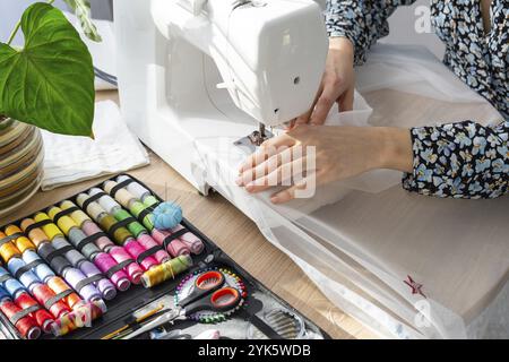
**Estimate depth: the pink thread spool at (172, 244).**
About 96.6 cm.

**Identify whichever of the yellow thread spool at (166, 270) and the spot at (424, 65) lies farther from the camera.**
The spot at (424, 65).

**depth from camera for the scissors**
About 92.5 cm.

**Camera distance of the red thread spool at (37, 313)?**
About 90.7 cm.

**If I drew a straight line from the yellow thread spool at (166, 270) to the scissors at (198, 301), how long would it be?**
About 4.4 cm.

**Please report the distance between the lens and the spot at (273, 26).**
About 85.2 cm.

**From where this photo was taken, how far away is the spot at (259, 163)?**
About 98.0 cm.

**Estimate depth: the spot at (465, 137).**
About 97.4 cm.

